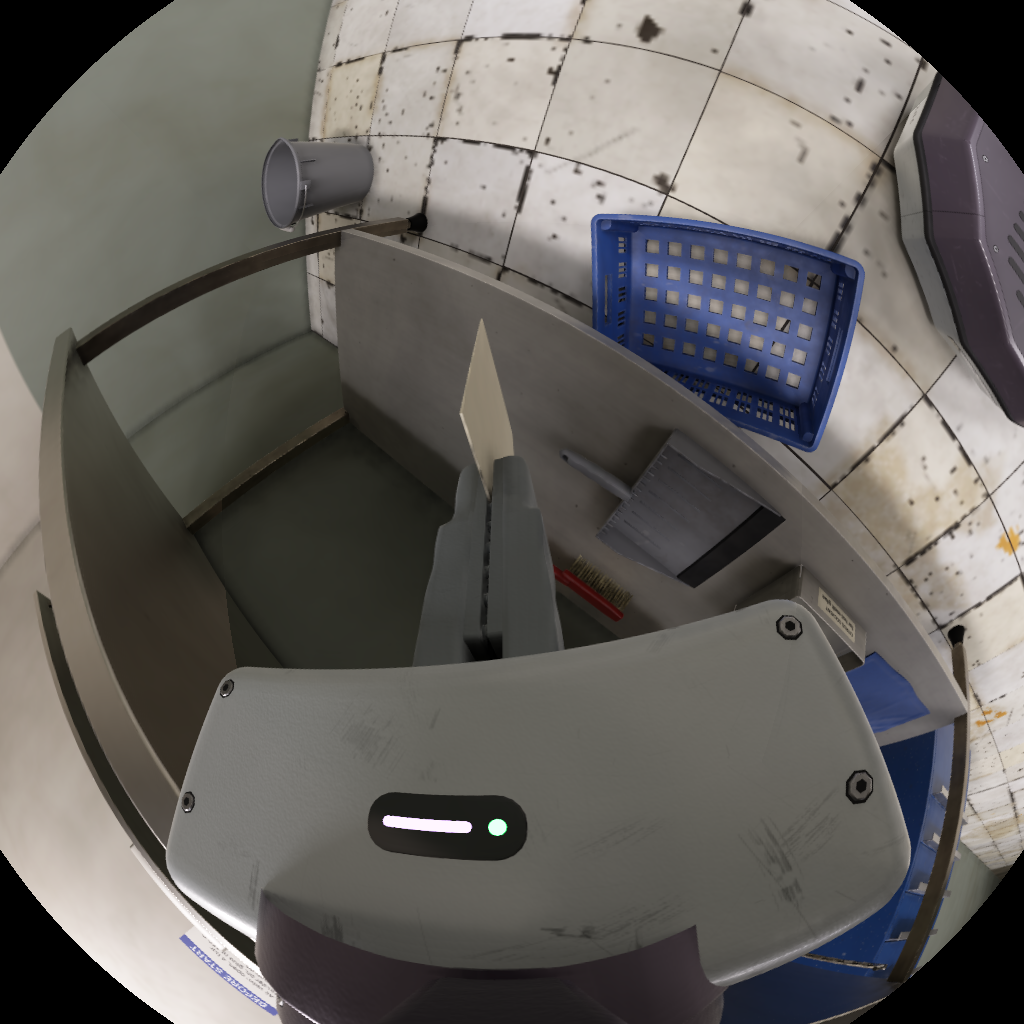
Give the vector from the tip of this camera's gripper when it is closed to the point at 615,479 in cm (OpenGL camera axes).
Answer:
(16.2, 2.9, -40.0)

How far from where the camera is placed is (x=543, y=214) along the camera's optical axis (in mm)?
592

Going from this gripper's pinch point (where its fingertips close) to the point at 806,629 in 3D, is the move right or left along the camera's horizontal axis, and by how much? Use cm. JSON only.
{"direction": "right", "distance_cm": 4.5}

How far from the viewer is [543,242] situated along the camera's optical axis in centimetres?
63.8

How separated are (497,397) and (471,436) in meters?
0.096

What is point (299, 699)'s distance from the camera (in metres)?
0.047

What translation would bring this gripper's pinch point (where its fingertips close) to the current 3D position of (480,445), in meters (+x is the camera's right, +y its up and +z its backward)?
(-0.004, -0.001, 0.041)

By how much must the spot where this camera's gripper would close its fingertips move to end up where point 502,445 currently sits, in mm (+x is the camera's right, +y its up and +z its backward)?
(1, 9, -16)

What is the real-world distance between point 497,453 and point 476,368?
33 millimetres

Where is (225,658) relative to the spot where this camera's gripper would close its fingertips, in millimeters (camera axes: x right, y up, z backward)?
(-360, -206, -200)

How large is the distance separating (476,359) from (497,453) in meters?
0.037

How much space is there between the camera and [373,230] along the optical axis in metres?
0.653

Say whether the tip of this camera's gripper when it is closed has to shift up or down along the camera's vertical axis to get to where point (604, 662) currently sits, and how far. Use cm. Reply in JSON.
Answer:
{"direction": "down", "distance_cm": 4.0}

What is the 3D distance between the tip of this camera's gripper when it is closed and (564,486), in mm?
552

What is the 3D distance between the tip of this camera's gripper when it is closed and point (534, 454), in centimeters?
54.8

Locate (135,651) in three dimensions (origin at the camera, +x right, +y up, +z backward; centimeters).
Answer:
(-26.2, -9.7, -14.7)

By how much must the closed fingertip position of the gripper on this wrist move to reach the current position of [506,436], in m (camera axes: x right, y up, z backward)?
(0.002, 0.019, -0.043)

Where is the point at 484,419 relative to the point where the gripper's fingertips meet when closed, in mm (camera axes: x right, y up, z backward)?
(-4, 11, 24)

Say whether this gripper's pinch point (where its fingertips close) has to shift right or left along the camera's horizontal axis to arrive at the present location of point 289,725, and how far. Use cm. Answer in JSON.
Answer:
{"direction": "left", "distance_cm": 2.9}

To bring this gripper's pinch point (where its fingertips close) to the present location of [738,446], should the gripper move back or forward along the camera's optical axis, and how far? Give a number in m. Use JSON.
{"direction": "forward", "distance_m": 0.285}
